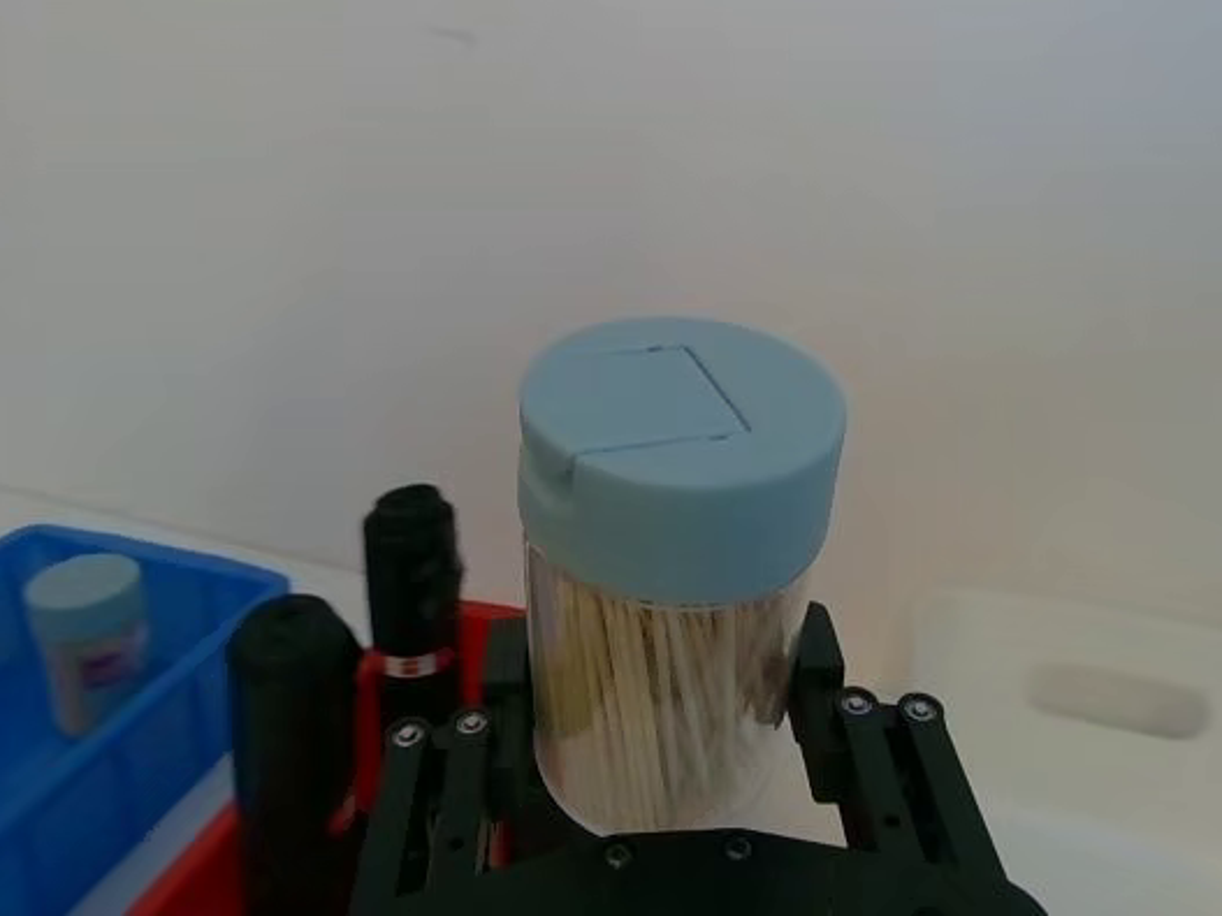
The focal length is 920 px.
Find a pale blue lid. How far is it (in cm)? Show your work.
Location: (678, 439)
Opposite edges: (522, 456), (835, 466)
Size in the image = sqrt((835 - 522)**2 + (466 - 456)**2) = 313 px
Actual size ~ 4.1 cm
Depth = focal length * actual size / size in the image = 920 * 4.1 / 313 = 12.1 cm
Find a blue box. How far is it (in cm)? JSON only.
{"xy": [19, 812], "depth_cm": 33.9}
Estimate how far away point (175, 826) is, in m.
0.418
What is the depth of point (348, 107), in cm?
51.8
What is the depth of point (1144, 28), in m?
0.391
